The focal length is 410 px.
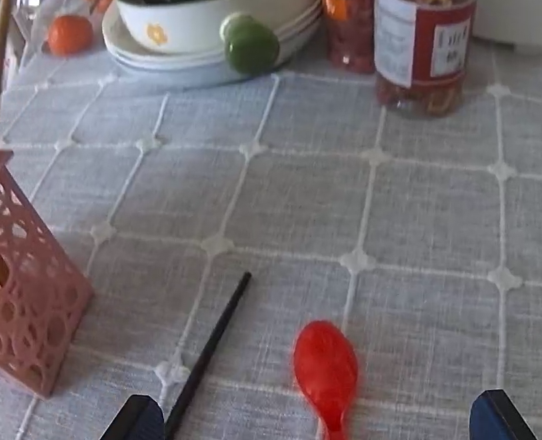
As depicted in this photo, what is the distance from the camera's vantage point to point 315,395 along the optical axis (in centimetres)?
18.7

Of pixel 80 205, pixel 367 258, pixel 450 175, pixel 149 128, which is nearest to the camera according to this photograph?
pixel 367 258

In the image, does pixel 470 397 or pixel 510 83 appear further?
pixel 510 83

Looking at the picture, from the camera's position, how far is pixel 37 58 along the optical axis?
1.398 feet

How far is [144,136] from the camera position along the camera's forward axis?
12.42 inches

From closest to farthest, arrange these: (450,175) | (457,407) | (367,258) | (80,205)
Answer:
1. (457,407)
2. (367,258)
3. (450,175)
4. (80,205)

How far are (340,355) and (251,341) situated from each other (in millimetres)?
44

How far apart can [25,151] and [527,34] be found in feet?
1.25

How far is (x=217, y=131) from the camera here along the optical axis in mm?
307

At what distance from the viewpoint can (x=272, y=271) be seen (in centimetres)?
23.7

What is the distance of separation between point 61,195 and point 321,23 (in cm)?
21.4

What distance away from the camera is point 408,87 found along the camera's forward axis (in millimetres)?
273

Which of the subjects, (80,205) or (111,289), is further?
(80,205)

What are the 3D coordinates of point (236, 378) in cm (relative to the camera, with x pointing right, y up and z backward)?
(-1.6, -7.0, -20.5)

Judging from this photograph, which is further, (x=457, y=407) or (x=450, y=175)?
(x=450, y=175)

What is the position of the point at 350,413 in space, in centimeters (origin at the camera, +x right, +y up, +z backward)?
(3.2, -8.0, -18.6)

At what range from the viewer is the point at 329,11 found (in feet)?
0.98

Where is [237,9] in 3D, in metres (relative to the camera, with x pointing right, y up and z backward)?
(-0.023, 0.132, -0.282)

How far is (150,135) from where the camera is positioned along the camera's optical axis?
1.033ft

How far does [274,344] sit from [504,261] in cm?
12.0

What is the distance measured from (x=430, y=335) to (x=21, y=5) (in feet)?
1.40

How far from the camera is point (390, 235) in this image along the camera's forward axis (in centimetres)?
23.9

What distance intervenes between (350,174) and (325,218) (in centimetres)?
3.3
